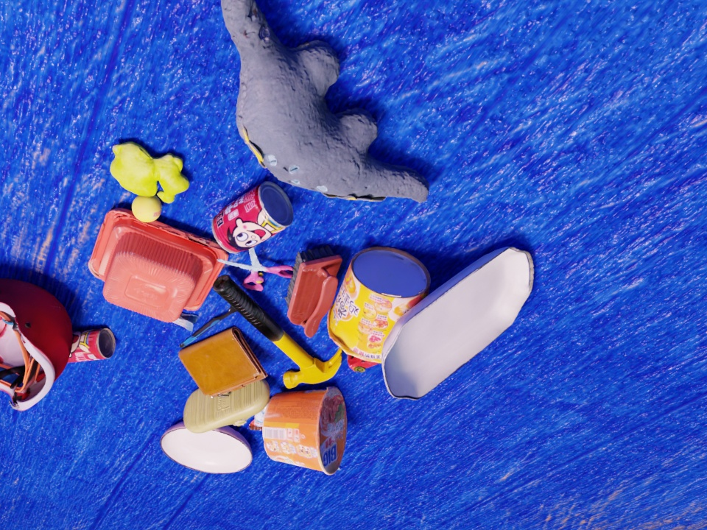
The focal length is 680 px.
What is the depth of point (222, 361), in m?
1.138
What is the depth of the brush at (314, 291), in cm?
97.3
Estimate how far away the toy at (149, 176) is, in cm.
88.1
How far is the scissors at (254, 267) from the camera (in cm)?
97.8
